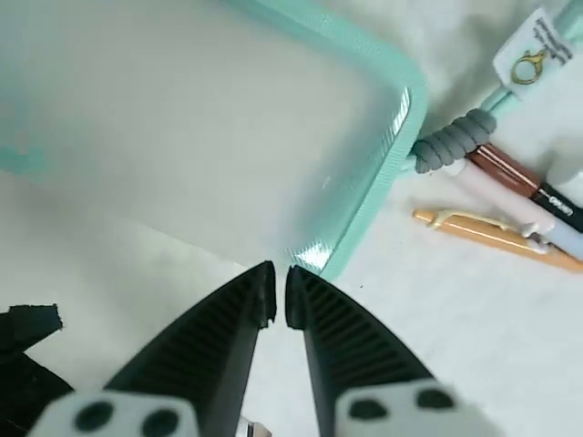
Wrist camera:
the spot at pixel (200, 28) vs the orange pen seen at (482, 230), which is further away
the orange pen seen at (482, 230)
Is it more than 9 cm from the camera to the spot at pixel (408, 91)? Write 1 for yes and 0 for no.
1
What's the distance to the brown pen seen at (500, 170) from the camera position?
20.9 cm
Please determine how far apart the spot at pixel (200, 28) and the brown pen seen at (500, 170) are.
16.2 cm
Which sits closer to the camera, the spot at pixel (437, 211) or the spot at pixel (403, 402), in this frame?
the spot at pixel (403, 402)
How far is the pale pen seen at (509, 211) from where the picture was taken?
22.3 cm
